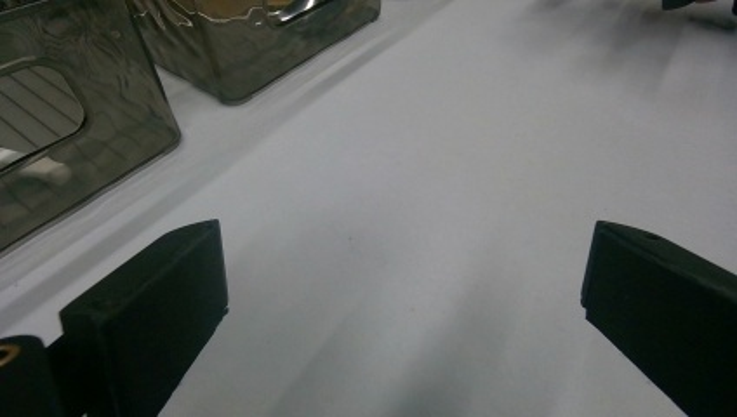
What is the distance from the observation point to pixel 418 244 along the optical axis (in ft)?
0.54

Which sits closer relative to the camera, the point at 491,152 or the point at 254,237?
the point at 254,237

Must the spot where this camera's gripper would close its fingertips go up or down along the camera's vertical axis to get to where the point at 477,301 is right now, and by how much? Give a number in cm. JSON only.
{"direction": "down", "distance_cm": 2.9}

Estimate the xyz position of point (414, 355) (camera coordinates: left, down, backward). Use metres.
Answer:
(-0.016, 0.052, -0.134)

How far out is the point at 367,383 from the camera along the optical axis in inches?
5.01

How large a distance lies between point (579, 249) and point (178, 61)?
23.0cm

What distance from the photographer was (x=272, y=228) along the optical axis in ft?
0.54

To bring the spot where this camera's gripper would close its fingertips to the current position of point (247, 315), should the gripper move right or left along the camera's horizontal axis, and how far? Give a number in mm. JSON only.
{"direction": "left", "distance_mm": 54}

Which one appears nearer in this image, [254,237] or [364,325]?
[364,325]

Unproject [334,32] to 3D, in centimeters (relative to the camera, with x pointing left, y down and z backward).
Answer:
(2.3, -11.7, -25.0)

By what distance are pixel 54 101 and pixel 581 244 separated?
0.22 metres

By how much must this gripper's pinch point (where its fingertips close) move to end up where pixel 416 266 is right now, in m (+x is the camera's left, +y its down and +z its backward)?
(-0.010, 0.017, -0.042)

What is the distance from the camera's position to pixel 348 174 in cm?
18.6

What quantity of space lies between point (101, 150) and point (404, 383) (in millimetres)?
154

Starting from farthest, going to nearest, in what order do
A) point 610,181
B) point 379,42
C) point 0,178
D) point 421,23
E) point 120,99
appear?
point 421,23 → point 379,42 → point 610,181 → point 120,99 → point 0,178

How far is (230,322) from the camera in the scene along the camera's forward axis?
0.14 m

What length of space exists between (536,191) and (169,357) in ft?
0.56

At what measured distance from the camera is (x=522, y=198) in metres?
0.18

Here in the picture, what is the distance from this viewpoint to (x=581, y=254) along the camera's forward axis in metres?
0.17

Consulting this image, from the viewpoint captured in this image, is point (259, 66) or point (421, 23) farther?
point (421, 23)

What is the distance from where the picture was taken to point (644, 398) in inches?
5.09

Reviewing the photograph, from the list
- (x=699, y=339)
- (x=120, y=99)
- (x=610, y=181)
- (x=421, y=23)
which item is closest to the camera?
(x=699, y=339)

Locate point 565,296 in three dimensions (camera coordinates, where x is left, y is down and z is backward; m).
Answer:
(-0.080, 0.036, -0.152)

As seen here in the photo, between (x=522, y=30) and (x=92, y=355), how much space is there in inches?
12.79

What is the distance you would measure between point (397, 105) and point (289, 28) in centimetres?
7.5

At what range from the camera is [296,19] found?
215 millimetres

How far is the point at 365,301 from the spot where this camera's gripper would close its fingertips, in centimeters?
4.4
